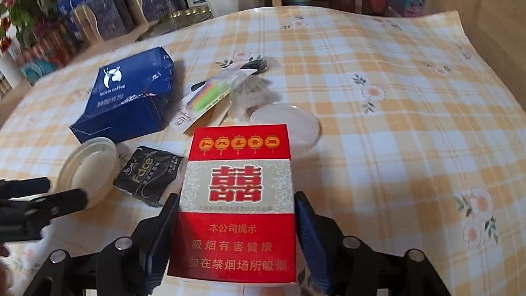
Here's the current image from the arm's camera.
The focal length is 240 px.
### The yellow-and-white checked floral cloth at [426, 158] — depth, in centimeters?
The yellow-and-white checked floral cloth at [426, 158] sits about 16.9 centimeters away.

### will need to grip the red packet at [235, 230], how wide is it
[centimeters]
Something like 5.2 centimeters.

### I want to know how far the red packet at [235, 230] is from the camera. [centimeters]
About 9.5 centimeters.

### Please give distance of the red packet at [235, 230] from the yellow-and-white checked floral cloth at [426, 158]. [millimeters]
It's about 197 millimeters.

